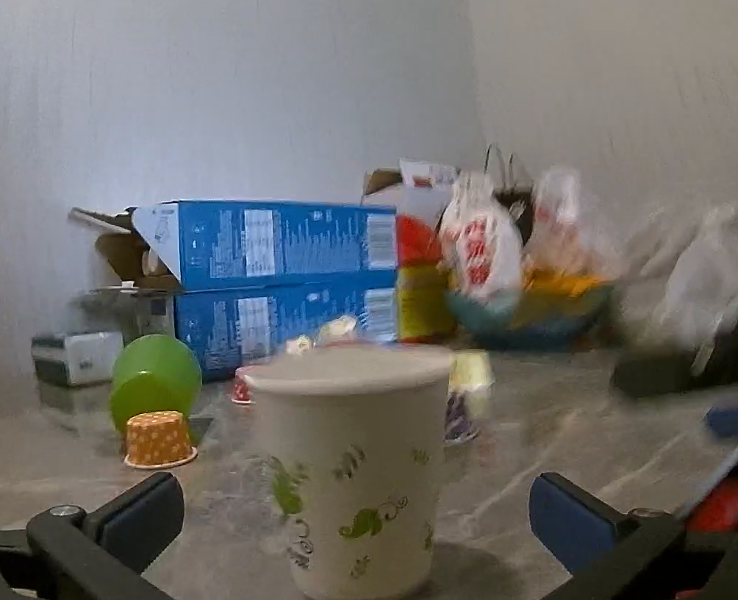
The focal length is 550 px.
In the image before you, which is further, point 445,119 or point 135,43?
point 445,119

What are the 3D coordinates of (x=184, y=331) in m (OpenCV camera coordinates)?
(-0.206, 0.034, 0.591)

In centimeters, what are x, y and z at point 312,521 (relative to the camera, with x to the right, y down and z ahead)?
(-1.8, 6.9, 16.2)

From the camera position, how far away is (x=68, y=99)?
2.379 feet

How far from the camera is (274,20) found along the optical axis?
37.21 inches

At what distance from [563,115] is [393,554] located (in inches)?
45.48

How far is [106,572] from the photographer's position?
6.8 cm

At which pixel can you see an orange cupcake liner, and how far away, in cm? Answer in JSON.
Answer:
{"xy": [159, 436], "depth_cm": 31.8}

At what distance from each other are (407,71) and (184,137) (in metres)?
0.540

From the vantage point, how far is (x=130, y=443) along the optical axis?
12.55 inches

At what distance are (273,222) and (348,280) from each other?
5.14 inches

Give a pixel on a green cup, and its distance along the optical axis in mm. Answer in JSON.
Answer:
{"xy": [153, 377], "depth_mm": 354}

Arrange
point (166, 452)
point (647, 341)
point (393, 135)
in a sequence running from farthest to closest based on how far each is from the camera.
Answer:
point (393, 135)
point (647, 341)
point (166, 452)

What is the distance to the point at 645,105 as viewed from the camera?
96.1 centimetres

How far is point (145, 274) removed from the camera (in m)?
0.765

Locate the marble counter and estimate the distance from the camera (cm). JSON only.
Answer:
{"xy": [576, 456], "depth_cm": 29.9}

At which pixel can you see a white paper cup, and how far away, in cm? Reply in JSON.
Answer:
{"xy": [359, 477], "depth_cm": 15.8}

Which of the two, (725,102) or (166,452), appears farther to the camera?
(725,102)

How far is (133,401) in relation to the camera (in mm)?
347

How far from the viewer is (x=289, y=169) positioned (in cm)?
97.3

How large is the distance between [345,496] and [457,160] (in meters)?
1.164
